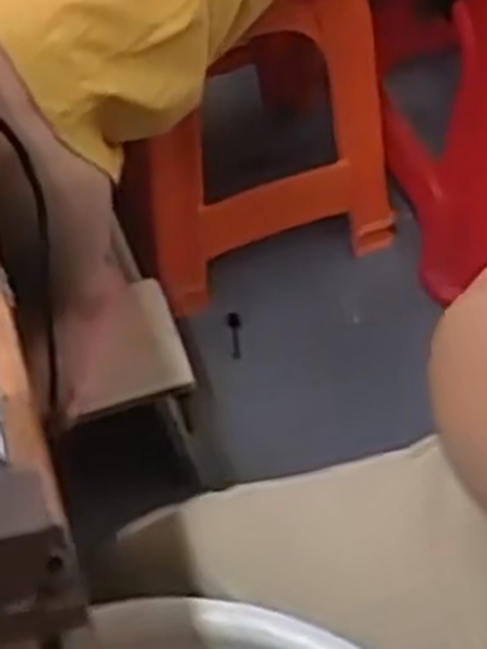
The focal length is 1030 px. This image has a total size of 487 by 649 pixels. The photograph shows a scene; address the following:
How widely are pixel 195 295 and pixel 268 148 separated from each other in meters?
0.321

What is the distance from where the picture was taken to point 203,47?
829 millimetres

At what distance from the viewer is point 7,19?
71.5 cm

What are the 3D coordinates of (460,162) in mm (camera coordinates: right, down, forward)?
(245, -182, 1144)

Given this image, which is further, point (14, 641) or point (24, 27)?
point (24, 27)

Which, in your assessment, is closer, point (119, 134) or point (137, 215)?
point (119, 134)

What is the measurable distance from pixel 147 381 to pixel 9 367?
0.633 m

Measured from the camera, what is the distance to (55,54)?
2.413 ft

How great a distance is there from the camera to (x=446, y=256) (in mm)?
1228

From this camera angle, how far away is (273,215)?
129.3 centimetres

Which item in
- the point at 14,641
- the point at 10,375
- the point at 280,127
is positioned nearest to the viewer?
the point at 14,641

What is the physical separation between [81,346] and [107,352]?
0.091ft

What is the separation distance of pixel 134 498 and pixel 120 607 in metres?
0.525

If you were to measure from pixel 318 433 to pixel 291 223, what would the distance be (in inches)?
10.67

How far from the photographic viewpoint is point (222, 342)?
52.17 inches

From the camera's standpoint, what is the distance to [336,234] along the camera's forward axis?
4.540ft

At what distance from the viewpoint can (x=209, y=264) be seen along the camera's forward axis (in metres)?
1.314

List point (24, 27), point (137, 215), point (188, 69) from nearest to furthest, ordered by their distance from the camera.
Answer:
point (24, 27)
point (188, 69)
point (137, 215)

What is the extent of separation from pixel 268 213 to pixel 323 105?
30.9cm

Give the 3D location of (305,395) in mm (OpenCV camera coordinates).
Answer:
(78, 89, 1289)

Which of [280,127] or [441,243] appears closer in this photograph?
[441,243]

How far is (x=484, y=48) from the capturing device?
3.442 feet

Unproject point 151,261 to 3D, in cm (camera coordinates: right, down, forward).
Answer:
(-11.2, -7.8, 126.4)
